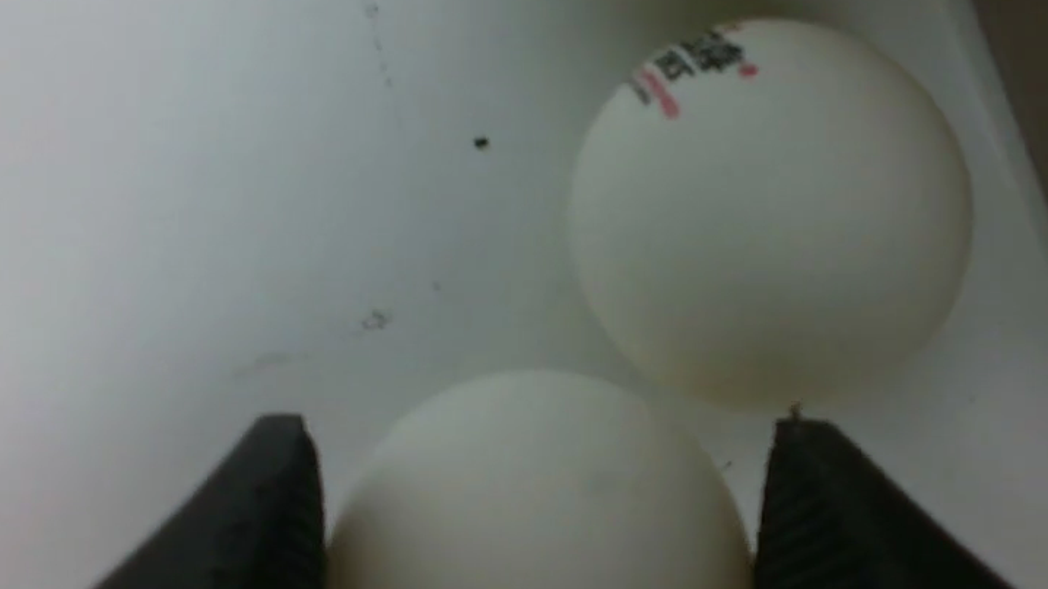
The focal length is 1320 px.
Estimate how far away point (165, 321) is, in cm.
14.0
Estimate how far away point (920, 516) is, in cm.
9.8
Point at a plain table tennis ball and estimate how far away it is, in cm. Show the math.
Position in the image: (540, 553)
Edge pixels: (333, 536), (745, 536)
Span in the image = 745 − 333 = 412 px
True span ≈ 3.5 cm
Distance from the camera = focal length × true span / span in the image = 1320 × 3.5 / 412 = 11.2 cm
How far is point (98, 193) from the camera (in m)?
0.143
